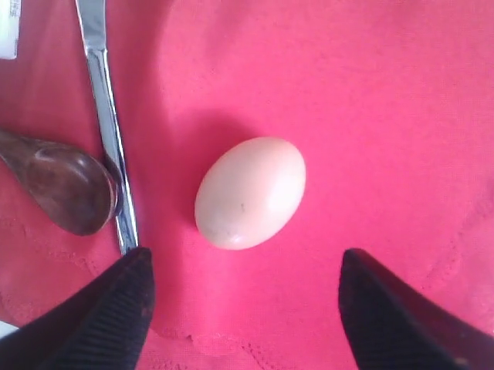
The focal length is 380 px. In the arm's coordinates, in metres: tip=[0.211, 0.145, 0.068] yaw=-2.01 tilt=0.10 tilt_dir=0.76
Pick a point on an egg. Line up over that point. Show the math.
Egg: at (251, 190)
Spot straight below the gripper: (256, 221)
Gap right in the image ≈ -0.002 m
Gap up in the image ≈ 0.012 m
Image right, in the arm's axes = (cos(yaw), sin(yaw)) = (cos(-2.01), sin(-2.01)) = (-0.425, -0.905)
Image up, in the arm's axes = (-sin(yaw), cos(yaw)) = (0.905, -0.425)
Move = gap right × image right + gap up × image up = -0.002 × (-0.425, -0.905) + 0.012 × (0.905, -0.425) = (0.012, -0.003) m
Goal = tip + move = (0.211, 0.145) + (0.012, -0.003) = (0.223, 0.142) m
Distance to move = √(0.012² + (-0.003)²) = 0.012 m
Lined up before moving (within 0.02 m)? 0.012 < 0.02, so yes
